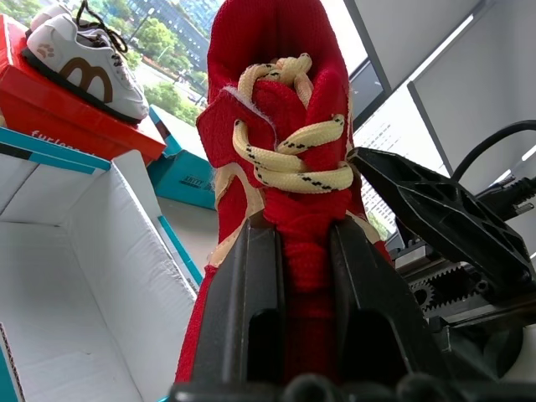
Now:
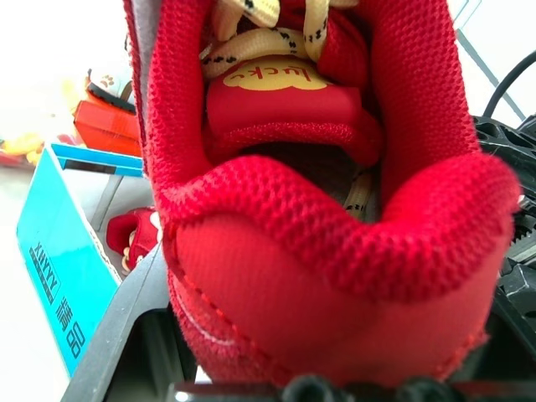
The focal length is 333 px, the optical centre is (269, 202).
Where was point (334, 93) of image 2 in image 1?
moved
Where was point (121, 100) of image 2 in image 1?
[59, 75]
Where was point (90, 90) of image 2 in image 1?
[23, 56]
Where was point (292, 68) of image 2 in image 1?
moved
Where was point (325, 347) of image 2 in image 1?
out of view
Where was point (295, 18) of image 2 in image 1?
moved
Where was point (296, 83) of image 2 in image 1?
moved
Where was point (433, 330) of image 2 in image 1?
out of view
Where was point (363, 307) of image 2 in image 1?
out of view
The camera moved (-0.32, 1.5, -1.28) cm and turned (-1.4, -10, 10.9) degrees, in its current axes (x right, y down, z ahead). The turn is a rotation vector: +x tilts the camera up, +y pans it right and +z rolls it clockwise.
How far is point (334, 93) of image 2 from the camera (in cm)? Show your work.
Match in image 1: it moved, so can't triangulate
Depth ≈ 6.4 cm
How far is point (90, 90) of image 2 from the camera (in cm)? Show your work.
Match in image 1: (23, 56)
Lens distortion: too large to triangulate
Depth ≈ 31.9 cm
